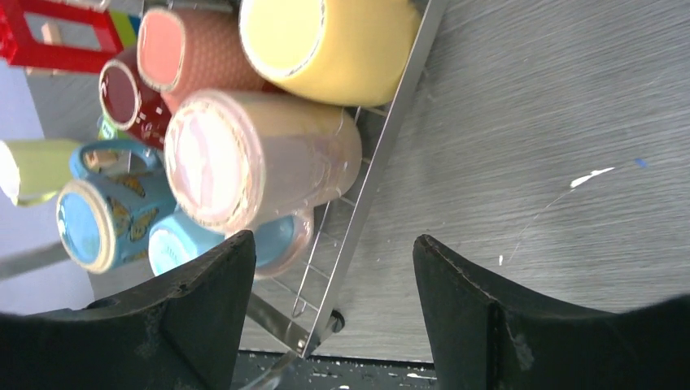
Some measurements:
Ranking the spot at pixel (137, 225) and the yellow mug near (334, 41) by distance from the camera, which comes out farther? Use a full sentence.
Of the pair the spot at pixel (137, 225) and the yellow mug near (334, 41), the one farther out is the spot at pixel (137, 225).
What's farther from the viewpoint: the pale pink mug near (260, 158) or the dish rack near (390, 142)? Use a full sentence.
As for the pale pink mug near (260, 158) and the dish rack near (390, 142), the farther away is the dish rack.
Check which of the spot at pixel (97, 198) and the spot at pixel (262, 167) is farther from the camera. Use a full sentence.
Of the spot at pixel (97, 198) and the spot at pixel (262, 167), the camera is farther from the spot at pixel (97, 198).
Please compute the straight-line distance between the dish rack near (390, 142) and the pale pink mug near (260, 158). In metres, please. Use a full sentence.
The distance from the dish rack near (390, 142) to the pale pink mug near (260, 158) is 0.101 m.
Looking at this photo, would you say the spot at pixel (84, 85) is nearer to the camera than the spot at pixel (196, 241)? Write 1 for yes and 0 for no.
0
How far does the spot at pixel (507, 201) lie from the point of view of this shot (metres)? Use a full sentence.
Relative to the camera, the spot at pixel (507, 201) sits at a depth of 0.277 m.
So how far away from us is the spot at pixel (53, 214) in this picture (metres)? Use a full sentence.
The spot at pixel (53, 214) sits 0.706 m from the camera.
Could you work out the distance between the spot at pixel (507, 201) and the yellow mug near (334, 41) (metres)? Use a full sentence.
The estimated distance from the yellow mug near (334, 41) to the spot at pixel (507, 201) is 0.190 m.
